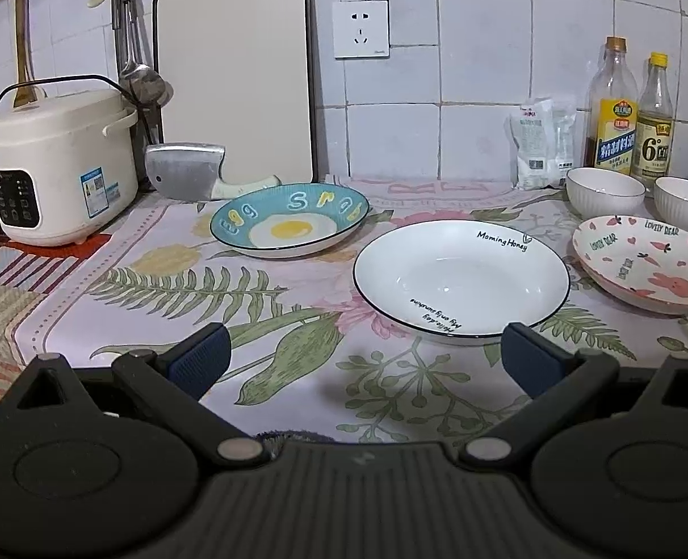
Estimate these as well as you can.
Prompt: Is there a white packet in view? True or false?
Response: true

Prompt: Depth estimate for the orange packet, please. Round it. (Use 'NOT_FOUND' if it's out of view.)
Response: NOT_FOUND

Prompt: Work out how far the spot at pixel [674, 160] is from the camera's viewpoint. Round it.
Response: 60 cm

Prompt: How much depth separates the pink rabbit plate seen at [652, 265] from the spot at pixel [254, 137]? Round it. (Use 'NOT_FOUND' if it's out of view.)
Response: 24 cm

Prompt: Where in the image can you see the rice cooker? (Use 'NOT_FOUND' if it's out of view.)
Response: [62, 167]

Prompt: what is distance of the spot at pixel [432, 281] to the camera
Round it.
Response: 41 cm

